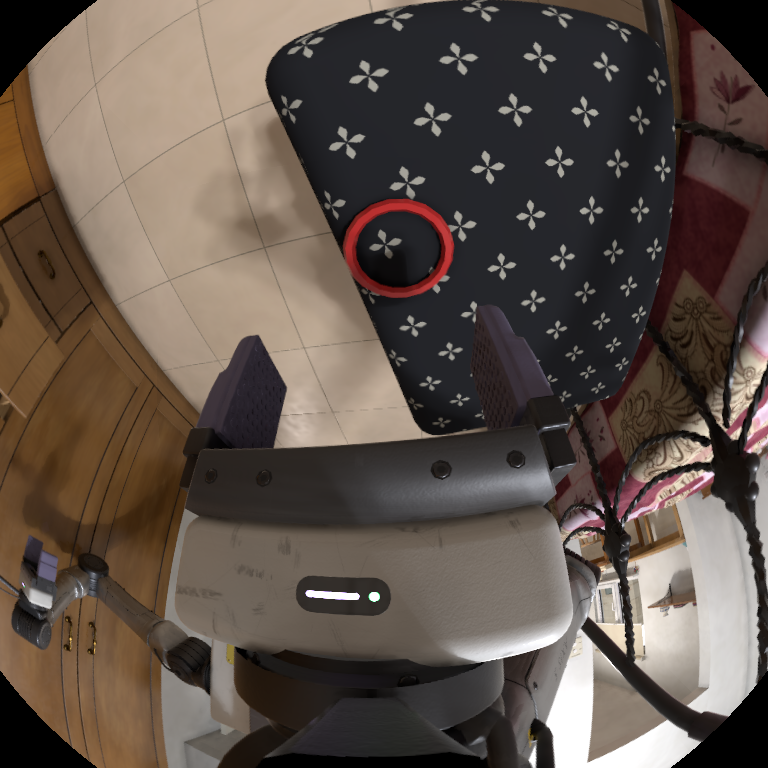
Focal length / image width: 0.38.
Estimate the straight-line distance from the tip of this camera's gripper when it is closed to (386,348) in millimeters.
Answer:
130

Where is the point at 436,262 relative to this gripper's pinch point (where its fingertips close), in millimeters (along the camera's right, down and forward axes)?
(42, -67, 51)

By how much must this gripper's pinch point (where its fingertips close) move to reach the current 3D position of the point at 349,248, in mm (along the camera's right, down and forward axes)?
(-15, -70, 37)

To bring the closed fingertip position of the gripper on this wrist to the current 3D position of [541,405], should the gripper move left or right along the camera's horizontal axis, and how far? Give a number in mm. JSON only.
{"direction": "right", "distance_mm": 52}

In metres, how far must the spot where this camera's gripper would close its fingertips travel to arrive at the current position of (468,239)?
0.107

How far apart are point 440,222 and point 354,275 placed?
2.60 inches

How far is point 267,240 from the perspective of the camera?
57.8cm

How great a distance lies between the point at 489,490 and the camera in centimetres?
5.7

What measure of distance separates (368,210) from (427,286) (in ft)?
0.215

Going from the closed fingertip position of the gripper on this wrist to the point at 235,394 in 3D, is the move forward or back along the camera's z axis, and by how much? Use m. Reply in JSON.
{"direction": "back", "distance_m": 0.032}

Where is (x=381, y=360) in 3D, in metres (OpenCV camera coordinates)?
(-0.008, -0.072, 0.878)

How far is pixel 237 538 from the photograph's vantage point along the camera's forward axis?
2.15 inches

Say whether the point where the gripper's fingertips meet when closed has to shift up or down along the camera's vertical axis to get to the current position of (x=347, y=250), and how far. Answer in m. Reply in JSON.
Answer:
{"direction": "up", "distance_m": 0.069}

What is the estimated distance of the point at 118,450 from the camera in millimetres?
644

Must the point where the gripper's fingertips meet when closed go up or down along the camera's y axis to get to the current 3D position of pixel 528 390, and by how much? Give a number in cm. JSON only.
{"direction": "down", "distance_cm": 1.7}

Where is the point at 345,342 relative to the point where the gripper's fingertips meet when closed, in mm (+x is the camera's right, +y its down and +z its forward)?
(-105, -105, 693)

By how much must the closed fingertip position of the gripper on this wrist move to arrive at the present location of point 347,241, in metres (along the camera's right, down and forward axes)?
(-0.016, -0.073, 0.033)

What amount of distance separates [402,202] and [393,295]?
66mm

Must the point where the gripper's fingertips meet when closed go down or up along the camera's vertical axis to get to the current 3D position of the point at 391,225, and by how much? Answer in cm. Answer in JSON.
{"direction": "up", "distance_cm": 8.4}

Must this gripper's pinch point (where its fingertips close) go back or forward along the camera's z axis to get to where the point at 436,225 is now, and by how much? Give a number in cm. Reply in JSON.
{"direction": "forward", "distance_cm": 2.4}
